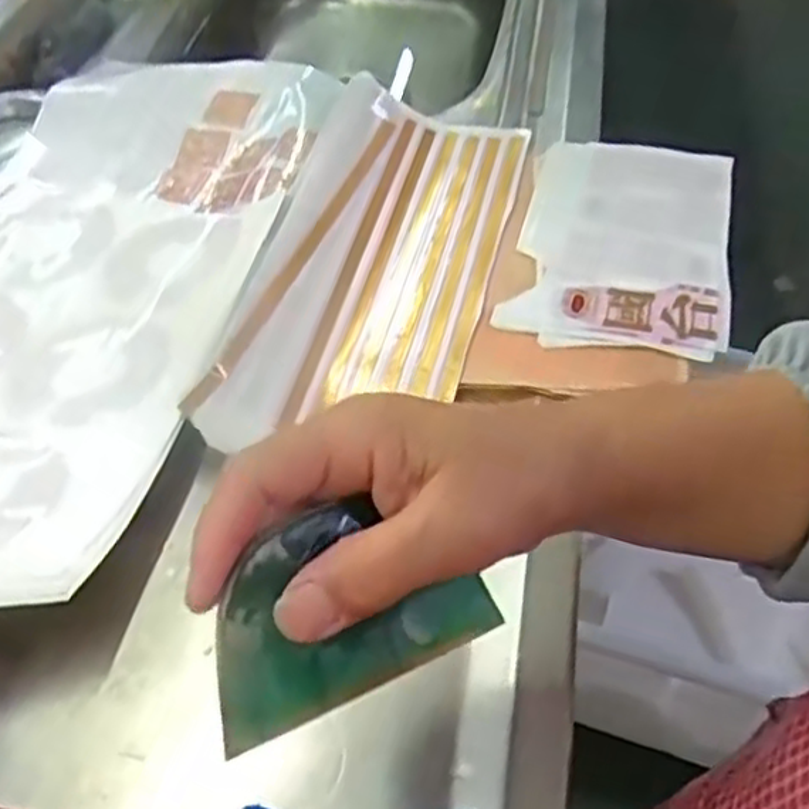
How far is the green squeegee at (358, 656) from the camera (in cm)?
27.9
